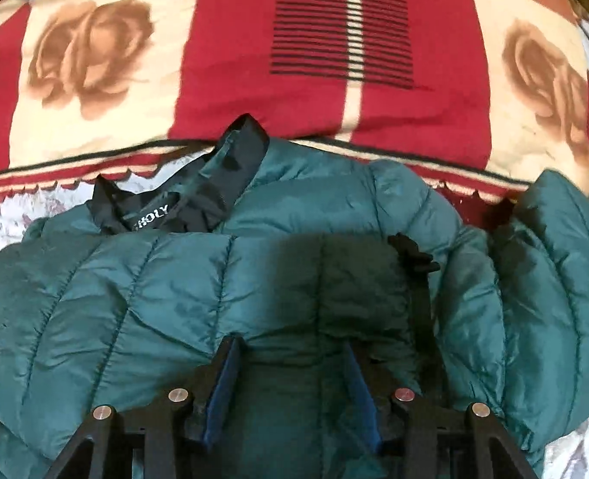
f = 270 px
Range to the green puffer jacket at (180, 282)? roughly 114 millimeters
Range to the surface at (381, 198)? roughly 167 millimeters
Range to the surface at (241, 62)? roughly 176 millimeters
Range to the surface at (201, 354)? roughly 94 millimeters
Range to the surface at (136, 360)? roughly 86 millimeters
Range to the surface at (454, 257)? roughly 136 millimeters
